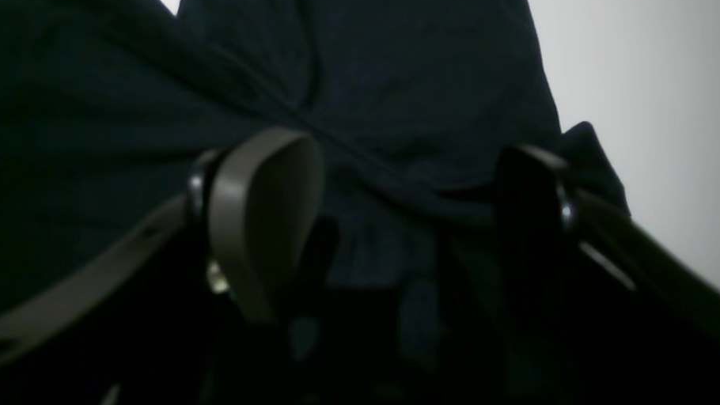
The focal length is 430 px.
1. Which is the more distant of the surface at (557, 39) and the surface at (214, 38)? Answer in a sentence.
The surface at (557, 39) is further.
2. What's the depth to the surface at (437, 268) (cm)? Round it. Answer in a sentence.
Its depth is about 20 cm.
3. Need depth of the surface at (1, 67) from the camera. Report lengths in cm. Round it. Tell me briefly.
Estimated at 18 cm.
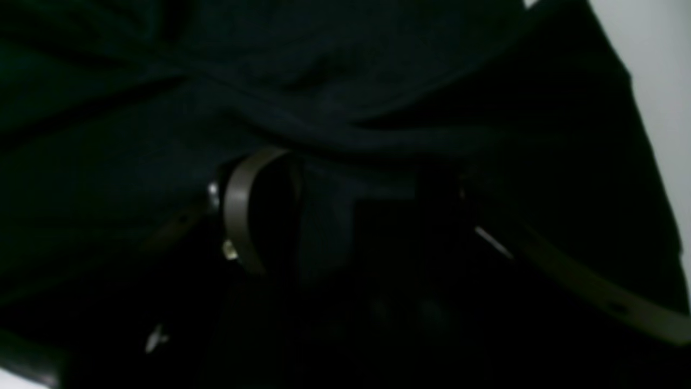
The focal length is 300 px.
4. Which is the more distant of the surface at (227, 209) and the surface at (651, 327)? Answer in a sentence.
The surface at (227, 209) is further.
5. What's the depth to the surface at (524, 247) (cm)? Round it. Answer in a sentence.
Its depth is about 6 cm.
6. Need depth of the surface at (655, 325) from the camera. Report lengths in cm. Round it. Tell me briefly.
Estimated at 5 cm.
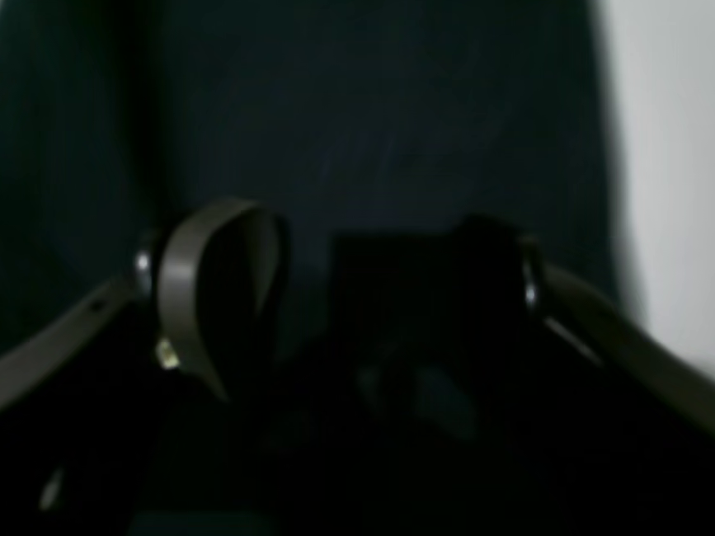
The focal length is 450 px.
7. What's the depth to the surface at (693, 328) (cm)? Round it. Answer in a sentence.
Its depth is about 15 cm.
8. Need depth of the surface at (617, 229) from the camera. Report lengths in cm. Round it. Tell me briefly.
Estimated at 14 cm.
